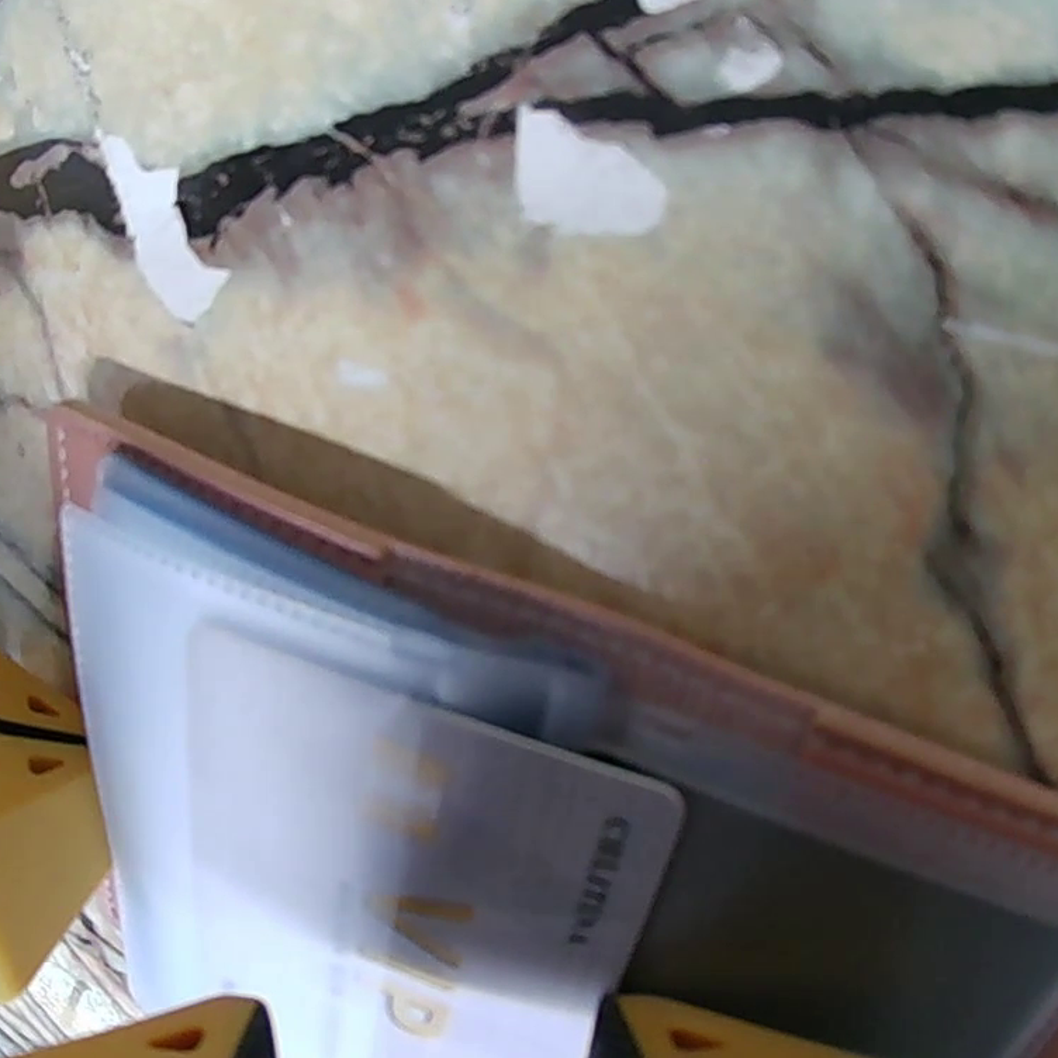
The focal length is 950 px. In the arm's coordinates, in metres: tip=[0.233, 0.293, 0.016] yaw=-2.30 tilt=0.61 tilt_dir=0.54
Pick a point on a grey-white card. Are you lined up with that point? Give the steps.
Grey-white card: at (501, 840)
Where the gripper would land, going straight down: (494, 933)
Offset right in the image ≈ 0.000 m
Offset up in the image ≈ 0.013 m
Image right, in the arm's axes = (cos(yaw), sin(yaw)) = (cos(-2.30), sin(-2.30)) = (-0.666, -0.746)
Image up, in the arm's axes = (-sin(yaw), cos(yaw)) = (0.746, -0.666)
Move = offset right × image right + offset up × image up = 0.000 × (-0.666, -0.746) + 0.013 × (0.746, -0.666) = (0.010, -0.009) m
Goal = tip + move = (0.233, 0.293) + (0.010, -0.009) = (0.243, 0.284) m
Distance to move = √(0.010² + (-0.009)²) = 0.013 m
Lined up (within 0.02 m)? 0.013 < 0.02, so yes
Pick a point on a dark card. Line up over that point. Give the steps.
Dark card: at (870, 950)
Where the gripper would land, going straight down: (494, 933)
Offset right in the image ≈ 0.039 m
Offset up in the image ≈ 0.011 m
Image right, in the arm's axes = (cos(yaw), sin(yaw)) = (cos(-2.30), sin(-2.30)) = (-0.666, -0.746)
Image up, in the arm's axes = (-sin(yaw), cos(yaw)) = (0.746, -0.666)
Move = offset right × image right + offset up × image up = 0.039 × (-0.666, -0.746) + 0.011 × (0.746, -0.666) = (-0.018, -0.036) m
Goal = tip + move = (0.233, 0.293) + (-0.018, -0.036) = (0.215, 0.257) m
Distance to move = √((-0.018)² + (-0.036)²) = 0.040 m
Already lined up (within 0.02 m)? 0.040 ≥ 0.02, so no
